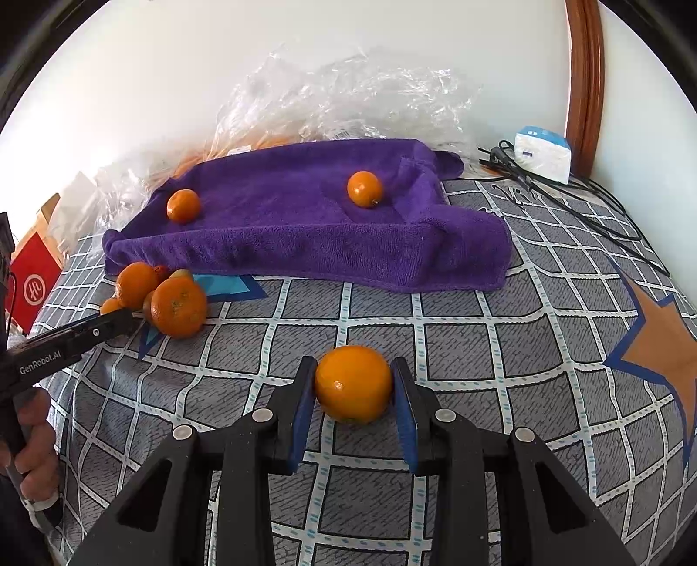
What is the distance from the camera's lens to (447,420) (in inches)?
2.89

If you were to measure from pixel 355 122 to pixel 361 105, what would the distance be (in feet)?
0.150

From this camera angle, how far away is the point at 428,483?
0.090 metres

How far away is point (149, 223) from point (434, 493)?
37.0 cm

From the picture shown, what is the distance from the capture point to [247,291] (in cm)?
18.1

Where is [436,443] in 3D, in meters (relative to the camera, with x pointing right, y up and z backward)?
(0.025, -0.044, -0.069)

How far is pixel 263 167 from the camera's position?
318 mm

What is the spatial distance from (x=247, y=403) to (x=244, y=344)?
1.52 inches

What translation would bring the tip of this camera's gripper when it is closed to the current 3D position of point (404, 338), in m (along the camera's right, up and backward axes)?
(0.026, 0.014, -0.012)

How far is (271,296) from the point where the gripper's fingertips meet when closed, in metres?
0.082

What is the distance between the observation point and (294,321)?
0.158 metres

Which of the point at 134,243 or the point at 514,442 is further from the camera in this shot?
the point at 134,243

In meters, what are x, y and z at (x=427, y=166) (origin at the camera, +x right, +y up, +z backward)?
(0.065, 0.114, -0.211)

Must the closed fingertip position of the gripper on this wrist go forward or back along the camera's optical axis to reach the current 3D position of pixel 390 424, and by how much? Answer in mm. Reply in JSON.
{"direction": "back", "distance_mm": 18}

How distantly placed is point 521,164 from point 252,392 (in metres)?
0.417

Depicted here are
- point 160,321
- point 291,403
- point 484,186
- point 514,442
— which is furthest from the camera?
point 484,186

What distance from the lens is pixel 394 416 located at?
0.114 meters

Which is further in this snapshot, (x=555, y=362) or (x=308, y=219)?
(x=308, y=219)

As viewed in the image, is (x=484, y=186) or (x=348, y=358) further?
(x=484, y=186)

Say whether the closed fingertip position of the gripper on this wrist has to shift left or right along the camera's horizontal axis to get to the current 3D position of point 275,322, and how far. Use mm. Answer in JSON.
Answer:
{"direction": "left", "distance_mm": 49}

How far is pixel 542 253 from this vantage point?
0.175 m

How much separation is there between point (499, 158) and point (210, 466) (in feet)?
1.358

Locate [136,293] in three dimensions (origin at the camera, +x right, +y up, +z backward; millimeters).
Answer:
(-159, 2, -149)

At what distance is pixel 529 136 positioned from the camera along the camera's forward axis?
0.263 meters

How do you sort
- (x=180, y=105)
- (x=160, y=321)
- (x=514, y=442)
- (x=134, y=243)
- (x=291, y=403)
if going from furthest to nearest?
(x=180, y=105), (x=134, y=243), (x=160, y=321), (x=291, y=403), (x=514, y=442)

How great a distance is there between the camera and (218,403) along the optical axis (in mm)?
123
